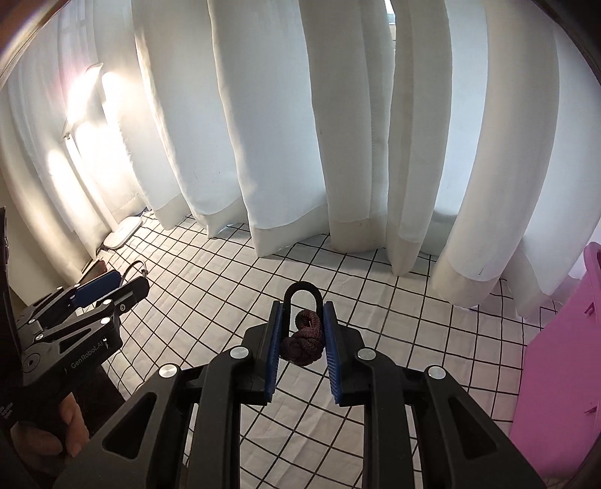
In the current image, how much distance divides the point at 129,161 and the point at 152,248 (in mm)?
228

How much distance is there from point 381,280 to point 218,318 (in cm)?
25.7

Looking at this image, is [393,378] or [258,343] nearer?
[393,378]

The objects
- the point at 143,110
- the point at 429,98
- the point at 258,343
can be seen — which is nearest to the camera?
the point at 258,343

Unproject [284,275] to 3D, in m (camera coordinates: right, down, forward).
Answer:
(-0.029, 0.030, 0.376)

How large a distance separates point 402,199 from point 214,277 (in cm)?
33.2

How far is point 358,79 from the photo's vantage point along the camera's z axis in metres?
0.186

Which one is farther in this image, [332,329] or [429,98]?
[429,98]

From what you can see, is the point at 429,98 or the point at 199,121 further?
the point at 199,121

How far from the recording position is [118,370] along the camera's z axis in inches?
10.94

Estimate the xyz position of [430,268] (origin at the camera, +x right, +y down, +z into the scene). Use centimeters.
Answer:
(20.8, 1.9, 33.4)

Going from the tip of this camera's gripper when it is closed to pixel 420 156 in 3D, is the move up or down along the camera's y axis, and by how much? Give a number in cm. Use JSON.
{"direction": "up", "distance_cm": 14.3}

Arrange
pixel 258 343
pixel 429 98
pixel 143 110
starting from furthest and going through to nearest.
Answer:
1. pixel 143 110
2. pixel 429 98
3. pixel 258 343

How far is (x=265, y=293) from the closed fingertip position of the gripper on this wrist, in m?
0.236

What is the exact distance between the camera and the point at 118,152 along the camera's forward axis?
0.510m

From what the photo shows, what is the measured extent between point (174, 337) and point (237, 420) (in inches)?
13.39

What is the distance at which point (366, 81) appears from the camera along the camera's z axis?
7.40 inches

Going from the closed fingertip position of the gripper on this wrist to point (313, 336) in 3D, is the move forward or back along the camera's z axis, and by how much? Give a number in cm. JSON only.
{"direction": "back", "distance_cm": 2.0}

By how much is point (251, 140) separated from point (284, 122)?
0.155 ft

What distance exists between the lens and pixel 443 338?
10.05 inches

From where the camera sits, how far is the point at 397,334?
0.903 feet

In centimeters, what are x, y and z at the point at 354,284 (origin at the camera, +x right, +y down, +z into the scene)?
(7.9, 4.1, 34.1)

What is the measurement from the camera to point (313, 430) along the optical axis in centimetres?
21.0

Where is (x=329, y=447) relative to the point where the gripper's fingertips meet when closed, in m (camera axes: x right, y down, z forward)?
(0.029, 0.177, 0.063)

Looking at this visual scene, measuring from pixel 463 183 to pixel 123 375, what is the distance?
607 millimetres

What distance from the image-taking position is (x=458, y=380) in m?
0.211

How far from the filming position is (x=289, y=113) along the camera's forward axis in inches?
9.75
